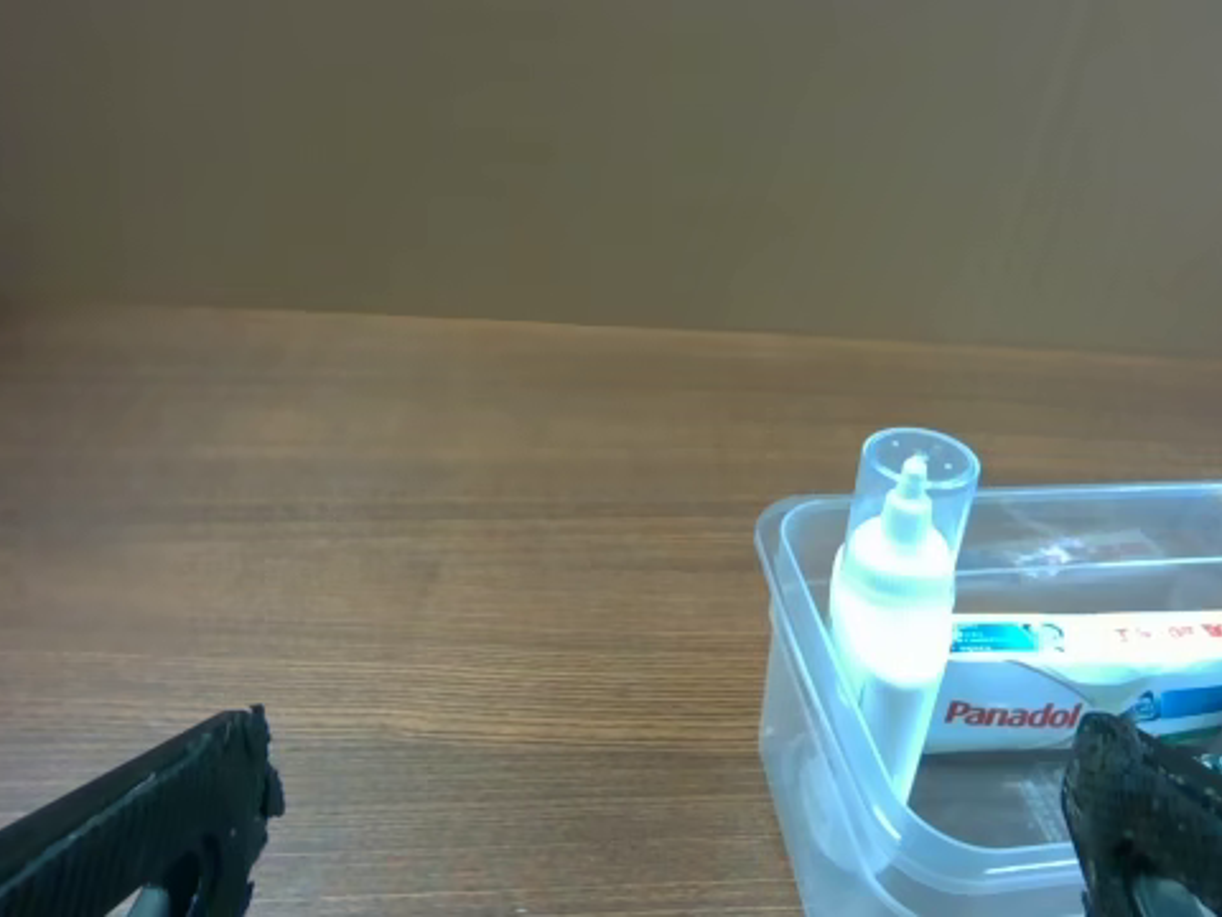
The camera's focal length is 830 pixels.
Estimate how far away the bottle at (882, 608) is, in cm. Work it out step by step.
True size ≈ 3.2 cm
Edge pixels: (830, 600), (951, 620)
Size in pixels = √((951 - 830)² + (620 - 600)²) = 123 px
Depth = focal length · true size / size in pixels = 830 · 3.2 / 123 = 21.6 cm
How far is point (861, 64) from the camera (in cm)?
51.7
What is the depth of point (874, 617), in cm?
21.7
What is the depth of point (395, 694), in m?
0.311
